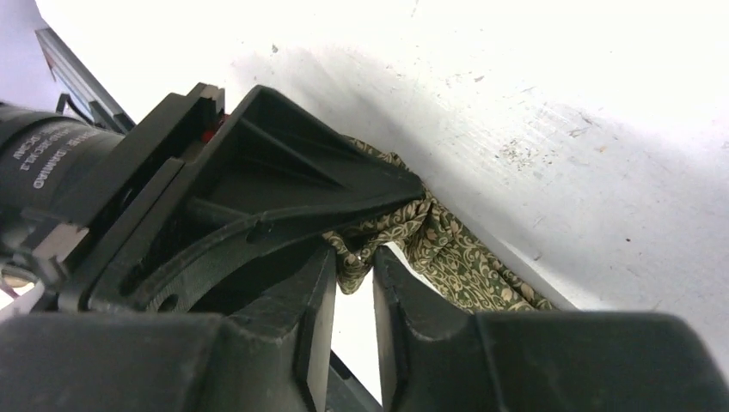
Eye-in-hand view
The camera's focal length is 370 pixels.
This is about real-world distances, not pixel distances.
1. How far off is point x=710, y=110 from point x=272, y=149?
12.9 cm.
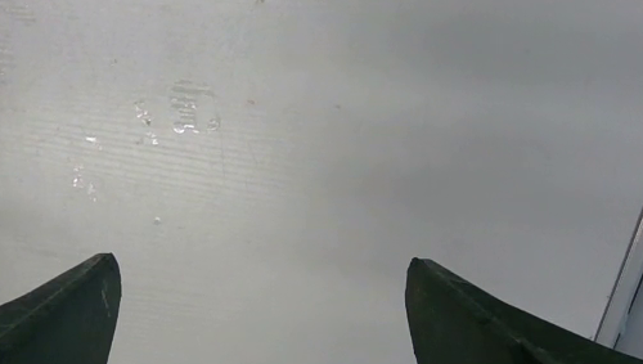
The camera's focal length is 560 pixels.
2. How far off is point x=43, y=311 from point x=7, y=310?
0.7 cm.
